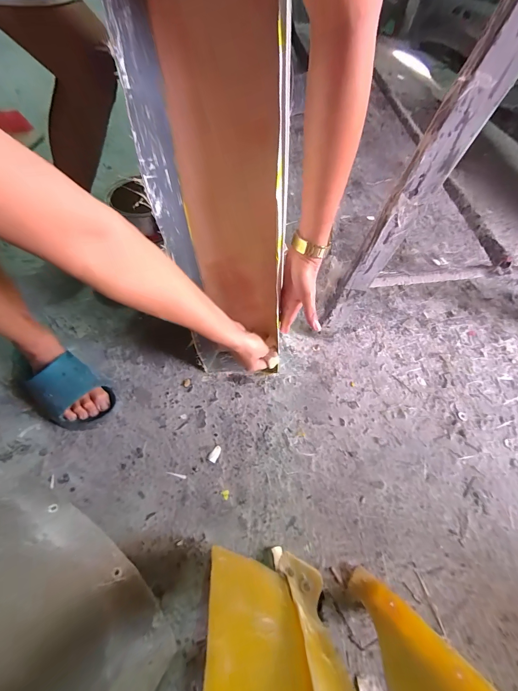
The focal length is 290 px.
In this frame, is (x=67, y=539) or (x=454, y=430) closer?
(x=67, y=539)

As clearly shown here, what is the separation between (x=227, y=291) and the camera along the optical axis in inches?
19.93

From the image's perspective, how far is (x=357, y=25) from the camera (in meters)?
0.235

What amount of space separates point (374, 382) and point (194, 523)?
468 millimetres

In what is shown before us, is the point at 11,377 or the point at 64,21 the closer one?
the point at 64,21

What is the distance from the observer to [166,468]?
535 mm

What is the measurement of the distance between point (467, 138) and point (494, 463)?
58.1 cm

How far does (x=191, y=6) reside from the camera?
28.0 cm

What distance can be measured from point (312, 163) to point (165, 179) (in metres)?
0.182

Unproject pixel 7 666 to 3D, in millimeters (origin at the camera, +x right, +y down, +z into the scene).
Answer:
(-218, 279, 251)

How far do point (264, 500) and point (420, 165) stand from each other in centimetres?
57.2

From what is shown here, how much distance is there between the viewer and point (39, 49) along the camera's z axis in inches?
19.56

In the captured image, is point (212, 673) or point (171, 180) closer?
point (212, 673)

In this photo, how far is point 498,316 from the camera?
2.638 feet

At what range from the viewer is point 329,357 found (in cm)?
69.4

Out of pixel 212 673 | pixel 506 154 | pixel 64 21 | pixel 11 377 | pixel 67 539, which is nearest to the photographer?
pixel 212 673

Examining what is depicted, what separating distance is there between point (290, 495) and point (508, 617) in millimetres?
366

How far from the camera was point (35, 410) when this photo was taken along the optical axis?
1.854ft

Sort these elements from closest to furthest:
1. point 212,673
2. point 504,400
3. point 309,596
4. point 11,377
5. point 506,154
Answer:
point 212,673, point 309,596, point 11,377, point 504,400, point 506,154

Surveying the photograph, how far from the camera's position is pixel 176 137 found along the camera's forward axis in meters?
0.341

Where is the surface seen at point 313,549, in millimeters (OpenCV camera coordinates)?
(90, 338, 479)

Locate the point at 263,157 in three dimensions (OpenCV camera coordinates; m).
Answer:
(0.005, -0.228, 0.351)

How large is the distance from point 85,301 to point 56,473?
41.6 centimetres
